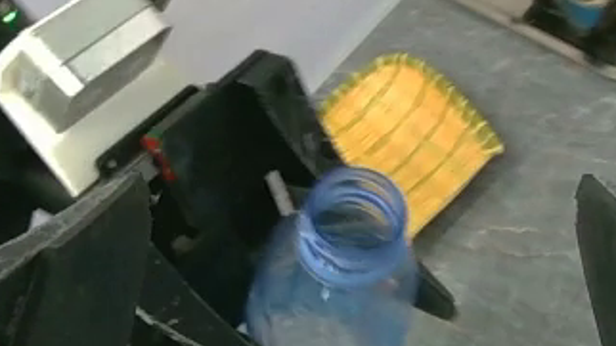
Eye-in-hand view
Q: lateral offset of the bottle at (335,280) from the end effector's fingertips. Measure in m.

0.008 m left.

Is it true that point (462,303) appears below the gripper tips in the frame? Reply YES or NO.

YES.

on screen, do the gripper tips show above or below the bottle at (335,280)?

Above.

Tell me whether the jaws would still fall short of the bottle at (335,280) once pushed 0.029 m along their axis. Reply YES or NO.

NO.

